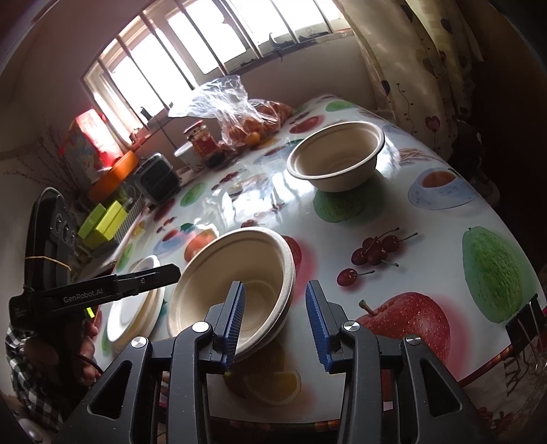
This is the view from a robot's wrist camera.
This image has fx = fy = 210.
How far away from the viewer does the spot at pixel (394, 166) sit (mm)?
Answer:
Roughly 229 mm from the viewpoint.
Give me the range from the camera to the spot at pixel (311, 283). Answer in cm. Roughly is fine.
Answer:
Roughly 11 cm from the viewpoint.
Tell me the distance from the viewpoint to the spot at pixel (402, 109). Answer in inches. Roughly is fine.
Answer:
That's 15 in.
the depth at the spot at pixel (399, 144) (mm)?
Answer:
247 mm.
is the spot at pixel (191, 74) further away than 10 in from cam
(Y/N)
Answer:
Y
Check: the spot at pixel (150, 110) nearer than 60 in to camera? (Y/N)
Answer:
Y
